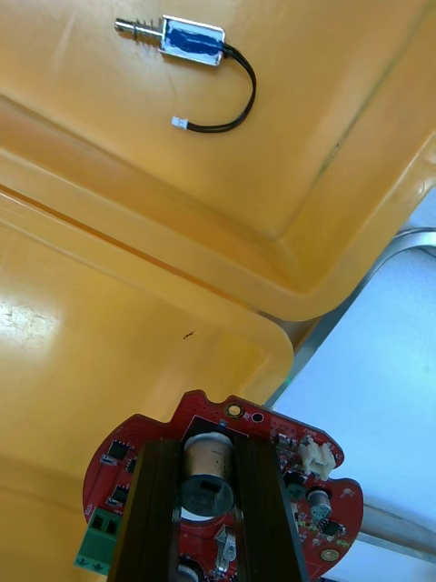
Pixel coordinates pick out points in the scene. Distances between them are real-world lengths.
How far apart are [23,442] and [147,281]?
22.1cm

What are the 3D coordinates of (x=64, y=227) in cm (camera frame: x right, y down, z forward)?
(-6.1, -2.3, 15.0)

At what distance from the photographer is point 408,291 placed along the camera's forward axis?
0.243m

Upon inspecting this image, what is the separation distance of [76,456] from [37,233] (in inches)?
8.97

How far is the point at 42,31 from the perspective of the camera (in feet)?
0.570

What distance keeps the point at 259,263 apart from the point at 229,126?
0.257 ft

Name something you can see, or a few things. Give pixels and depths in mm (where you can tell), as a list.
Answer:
- metal tray (381, 364): 269 mm
- circuit board (318, 505)

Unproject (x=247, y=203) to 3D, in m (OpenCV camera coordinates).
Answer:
(0.023, -0.047, 0.215)

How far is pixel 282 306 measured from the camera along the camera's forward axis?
0.559 ft

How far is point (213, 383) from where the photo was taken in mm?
249

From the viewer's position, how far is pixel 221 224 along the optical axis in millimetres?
210

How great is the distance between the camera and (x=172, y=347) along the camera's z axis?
256 mm

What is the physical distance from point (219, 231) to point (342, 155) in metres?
0.082

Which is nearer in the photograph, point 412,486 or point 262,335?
point 262,335

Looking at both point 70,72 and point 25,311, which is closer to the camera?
point 70,72

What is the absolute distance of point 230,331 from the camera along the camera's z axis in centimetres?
17.6

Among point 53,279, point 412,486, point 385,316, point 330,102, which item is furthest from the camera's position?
point 412,486

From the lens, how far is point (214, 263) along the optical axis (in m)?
0.160
